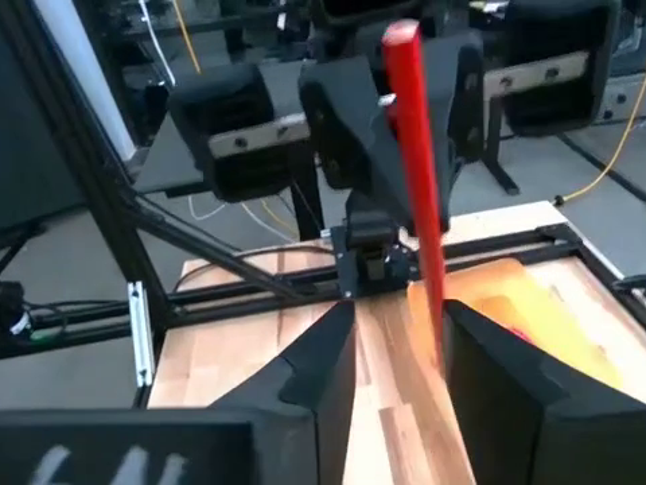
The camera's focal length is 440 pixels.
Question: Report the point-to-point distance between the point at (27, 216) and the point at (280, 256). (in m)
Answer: 2.73

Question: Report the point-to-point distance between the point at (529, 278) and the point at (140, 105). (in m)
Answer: 3.49

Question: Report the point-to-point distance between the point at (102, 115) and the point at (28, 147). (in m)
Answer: 0.60

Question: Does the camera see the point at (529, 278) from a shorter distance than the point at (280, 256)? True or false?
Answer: true

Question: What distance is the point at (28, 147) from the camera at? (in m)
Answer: 2.78

